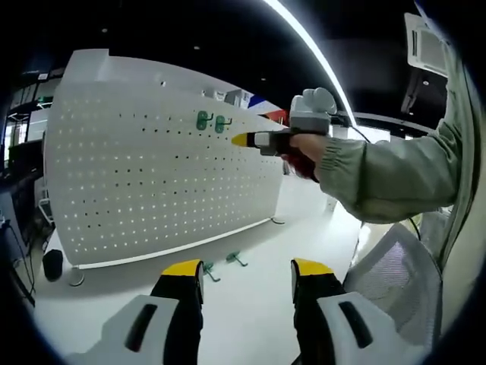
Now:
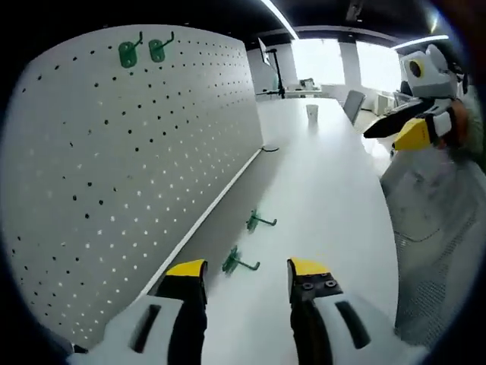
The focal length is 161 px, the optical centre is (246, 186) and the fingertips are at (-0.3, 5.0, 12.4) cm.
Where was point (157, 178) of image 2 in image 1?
[179, 203]
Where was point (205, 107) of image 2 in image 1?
[238, 173]
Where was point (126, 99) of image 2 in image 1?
[190, 149]
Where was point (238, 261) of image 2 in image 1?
[208, 272]
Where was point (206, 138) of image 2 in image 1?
[229, 193]
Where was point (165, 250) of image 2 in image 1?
[160, 246]
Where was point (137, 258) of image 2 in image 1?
[140, 238]
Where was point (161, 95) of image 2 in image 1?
[212, 155]
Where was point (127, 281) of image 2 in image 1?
[126, 246]
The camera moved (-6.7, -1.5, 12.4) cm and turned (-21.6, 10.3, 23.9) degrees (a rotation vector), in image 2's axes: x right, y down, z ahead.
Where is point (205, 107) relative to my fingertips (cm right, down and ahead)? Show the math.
Match in image 1: (238, 173)
Lens distortion: too large to triangulate
Depth by eye ≈ 26.9 cm
Right of the camera ≈ -7.6 cm
Down from the camera ≈ -14.6 cm
From the fingertips = (right, down, depth) − fingertips = (-7.6, -14.6, 26.9) − (-0.3, 5.0, 12.4) = (-7.3, -19.6, 14.5) cm
Would closing now pinch that exact spot? no
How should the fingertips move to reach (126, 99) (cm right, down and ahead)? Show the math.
Match in image 1: (190, 149)
Lens distortion: too large to triangulate
Depth by eye ≈ 13.6 cm
Right of the camera ≈ -14.8 cm
Down from the camera ≈ -10.6 cm
From the fingertips = (right, down, depth) − fingertips = (-14.8, -10.6, 13.6) − (-0.3, 5.0, 12.4) = (-14.5, -15.6, 1.2) cm
Would closing now pinch that exact spot? no
